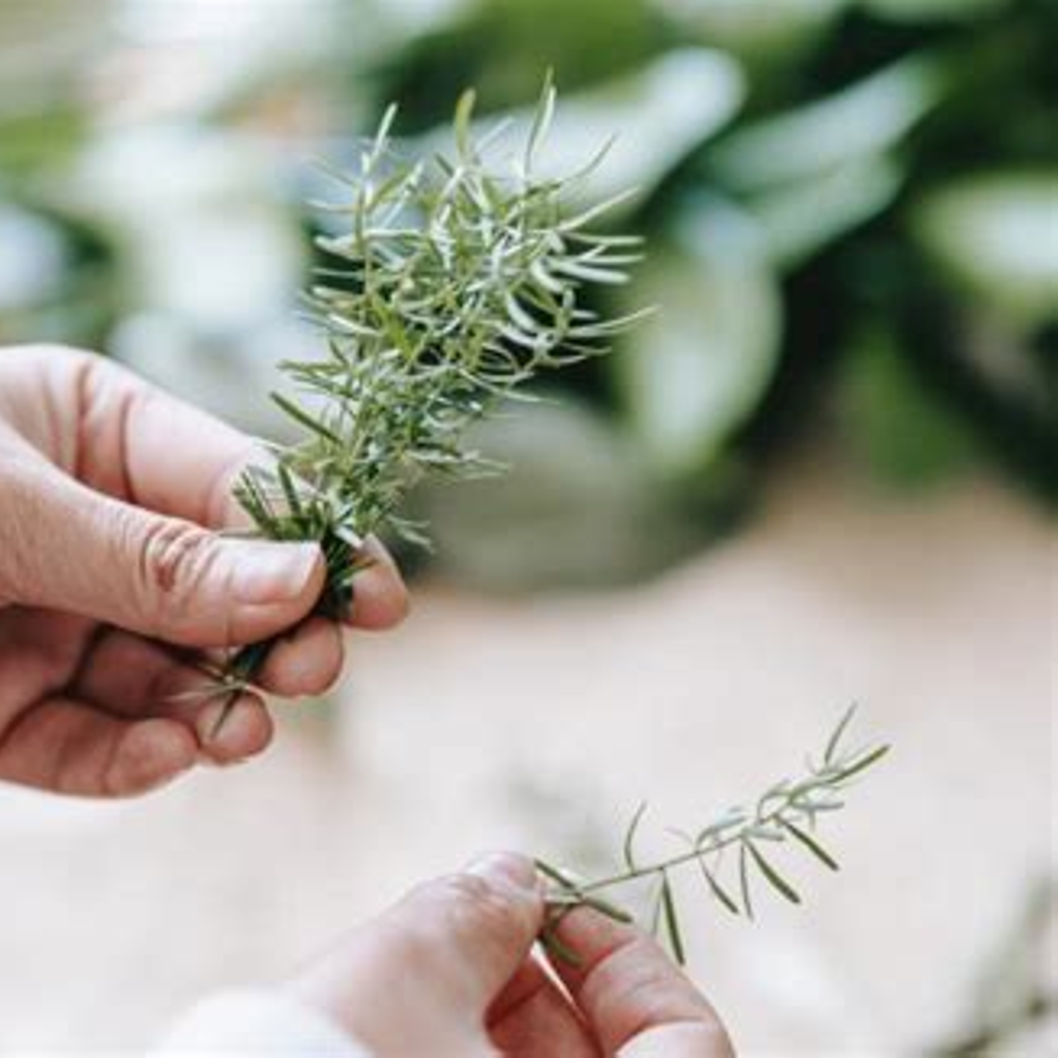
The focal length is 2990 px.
Compute the depth of the rosemary sprig at 422,338 in camera coordinates. Roughly is fine. Write numbers in words. Answer: five hundred fifty-six millimetres
What length does the rosemary sprig at 422,338 have? Roughly is fine. Write numbers in words. Answer: one hundred thirty-five millimetres
